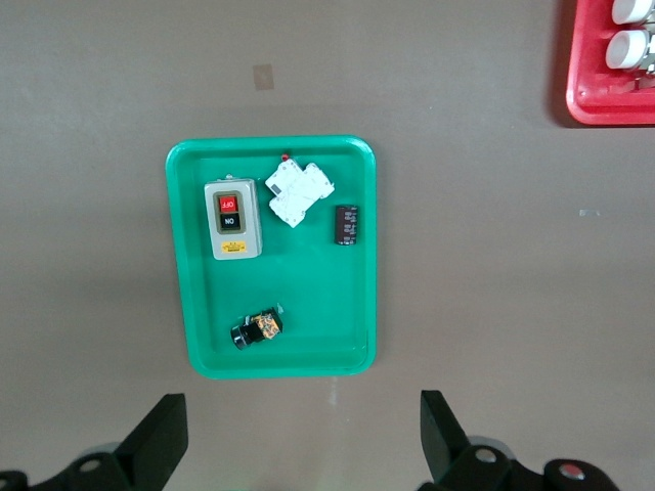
viewer distance to the spot at pixel x=32, y=126 ... 50.4 centimeters.
the spot at pixel x=343, y=178 range from camera ... 52.5 centimeters.
distance from the spot at pixel x=515, y=117 to the spot at pixel x=343, y=178 ... 23.6 centimeters.
